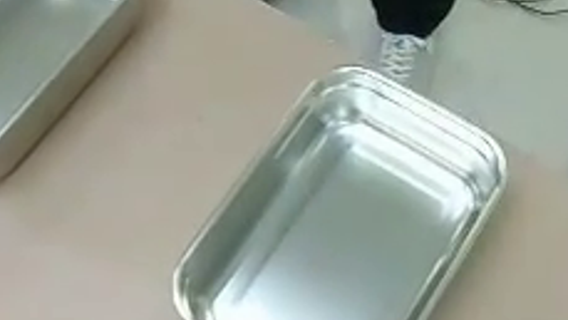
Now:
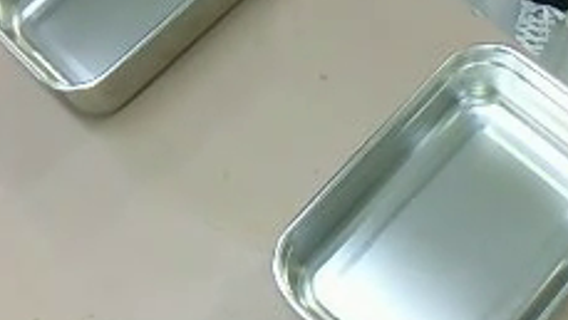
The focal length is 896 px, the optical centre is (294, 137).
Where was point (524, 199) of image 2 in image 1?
[398, 205]
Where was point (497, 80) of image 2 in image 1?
[357, 100]
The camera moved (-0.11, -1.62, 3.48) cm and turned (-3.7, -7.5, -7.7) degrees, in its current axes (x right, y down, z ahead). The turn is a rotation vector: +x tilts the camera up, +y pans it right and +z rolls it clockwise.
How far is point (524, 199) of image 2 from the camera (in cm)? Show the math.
In image 1: (398, 205)
Lens distortion: too large to triangulate
Estimated depth ≈ 50.3 cm
